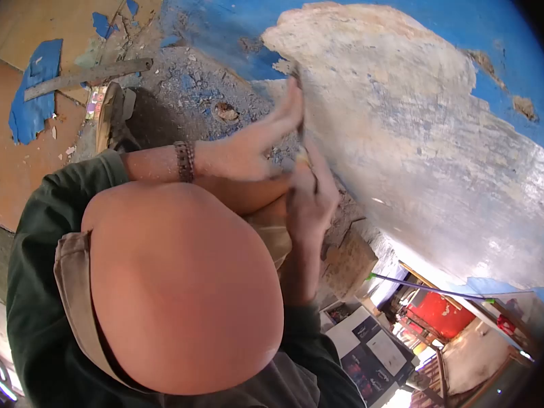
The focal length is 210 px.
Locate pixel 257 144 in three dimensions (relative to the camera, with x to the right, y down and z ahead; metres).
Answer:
(-0.016, -0.068, 0.236)

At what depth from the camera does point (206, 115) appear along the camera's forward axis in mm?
399

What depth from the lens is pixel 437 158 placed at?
214 mm

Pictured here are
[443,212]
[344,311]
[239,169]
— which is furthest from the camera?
[344,311]

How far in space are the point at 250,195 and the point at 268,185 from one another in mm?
40

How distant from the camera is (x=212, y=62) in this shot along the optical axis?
34.5cm

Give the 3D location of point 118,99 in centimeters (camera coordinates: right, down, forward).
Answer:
(-25.9, -17.9, 25.5)

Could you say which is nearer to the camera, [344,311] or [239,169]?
[239,169]

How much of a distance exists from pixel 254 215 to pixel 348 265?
0.69 metres

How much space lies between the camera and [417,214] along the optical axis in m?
0.46

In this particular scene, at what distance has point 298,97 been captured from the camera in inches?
9.48

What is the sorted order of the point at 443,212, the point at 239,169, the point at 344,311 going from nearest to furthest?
the point at 239,169 < the point at 443,212 < the point at 344,311

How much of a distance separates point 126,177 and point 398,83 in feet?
0.95

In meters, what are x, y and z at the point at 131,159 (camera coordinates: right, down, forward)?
(-0.150, -0.048, 0.184)

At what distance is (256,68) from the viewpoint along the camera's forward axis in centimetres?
30.3

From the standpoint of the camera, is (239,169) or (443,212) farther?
(443,212)

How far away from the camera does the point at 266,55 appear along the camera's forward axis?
245 millimetres

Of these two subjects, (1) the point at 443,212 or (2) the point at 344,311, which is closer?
(1) the point at 443,212

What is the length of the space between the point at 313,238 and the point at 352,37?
22.4 cm

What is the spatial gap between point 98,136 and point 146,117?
4.76 inches

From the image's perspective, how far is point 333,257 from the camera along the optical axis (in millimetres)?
1008

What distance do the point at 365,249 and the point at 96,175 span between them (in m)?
0.98

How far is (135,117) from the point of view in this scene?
32.3 cm
